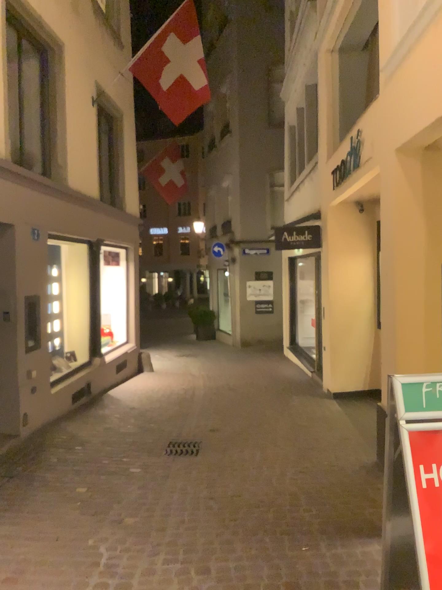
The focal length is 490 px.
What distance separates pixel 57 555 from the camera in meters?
3.01

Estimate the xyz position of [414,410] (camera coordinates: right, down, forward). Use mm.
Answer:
(802, 502, 2041)

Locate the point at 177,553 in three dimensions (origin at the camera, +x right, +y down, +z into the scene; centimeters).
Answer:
(-26, 162, 304)

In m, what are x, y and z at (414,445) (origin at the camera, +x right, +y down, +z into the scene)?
(0.80, 0.64, 2.03)

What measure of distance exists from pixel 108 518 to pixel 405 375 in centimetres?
243

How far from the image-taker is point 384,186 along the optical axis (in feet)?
13.7

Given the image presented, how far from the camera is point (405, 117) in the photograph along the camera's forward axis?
359cm

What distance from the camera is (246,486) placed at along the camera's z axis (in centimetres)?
402

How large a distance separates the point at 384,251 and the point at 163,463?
2.77 meters

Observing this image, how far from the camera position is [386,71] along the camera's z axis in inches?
162

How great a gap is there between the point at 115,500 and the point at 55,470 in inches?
36.2

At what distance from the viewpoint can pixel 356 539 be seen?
3.10 metres

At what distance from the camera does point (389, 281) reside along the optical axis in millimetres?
4238

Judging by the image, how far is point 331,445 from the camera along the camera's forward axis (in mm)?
4945

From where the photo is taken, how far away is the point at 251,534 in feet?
10.6
